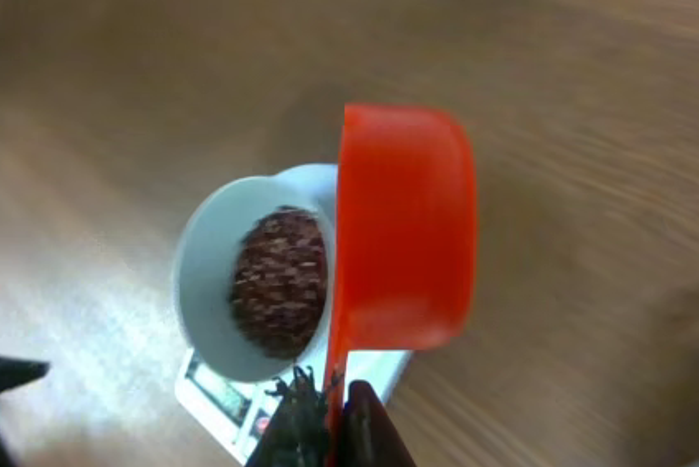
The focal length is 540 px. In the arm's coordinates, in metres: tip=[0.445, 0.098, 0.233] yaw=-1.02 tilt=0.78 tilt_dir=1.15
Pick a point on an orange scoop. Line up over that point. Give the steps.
Orange scoop: at (404, 164)
Where the gripper would land: (550, 345)
Gap right in the picture ≈ 0.011 m (measured in the arm's xy plane; from this camera angle, the point appears left of the landing spot)
Gap up in the picture ≈ 0.043 m
Picture right, in the arm's axes = (cos(yaw), sin(yaw)) = (cos(-1.02), sin(-1.02)) = (0.523, -0.852)
Picture up, in the arm's axes = (-sin(yaw), cos(yaw)) = (0.852, 0.523)
Move = gap right × picture right + gap up × picture up = 0.011 × (0.523, -0.852) + 0.043 × (0.852, 0.523) = (0.042, 0.013) m
Goal = tip + move = (0.445, 0.098) + (0.042, 0.013) = (0.487, 0.111) m
Distance to move = √(0.042² + 0.013²) = 0.044 m
Lined up already (within 0.02 m)? 0.044 ≥ 0.02, so no
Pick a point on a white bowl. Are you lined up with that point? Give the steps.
White bowl: at (254, 195)
Where the gripper would land: (550, 345)
Gap right in the picture ≈ -0.162 m
Gap up in the picture ≈ 0.091 m
Picture right, in the arm's axes = (cos(yaw), sin(yaw)) = (cos(-1.02), sin(-1.02)) = (0.523, -0.852)
Picture up, in the arm's axes = (-sin(yaw), cos(yaw)) = (0.852, 0.523)
Move = gap right × picture right + gap up × picture up = -0.162 × (0.523, -0.852) + 0.091 × (0.852, 0.523) = (-0.007, 0.186) m
Goal = tip + move = (0.445, 0.098) + (-0.007, 0.186) = (0.438, 0.284) m
Distance to move = √((-0.007)² + 0.186²) = 0.186 m
Lined up (within 0.02 m)? 0.186 ≥ 0.02, so no
